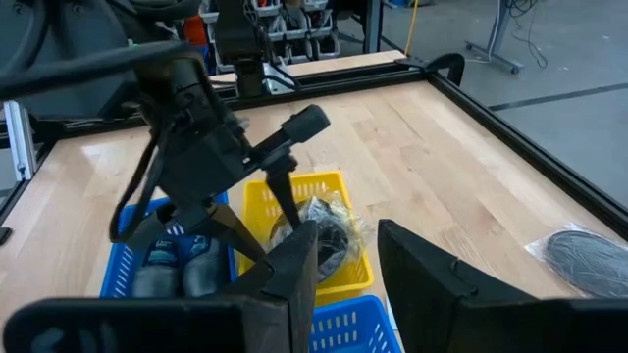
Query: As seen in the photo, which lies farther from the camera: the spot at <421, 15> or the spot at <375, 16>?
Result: spot at <421, 15>
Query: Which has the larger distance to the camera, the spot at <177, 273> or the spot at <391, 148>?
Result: spot at <391, 148>
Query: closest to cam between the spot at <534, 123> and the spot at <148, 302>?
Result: spot at <148, 302>
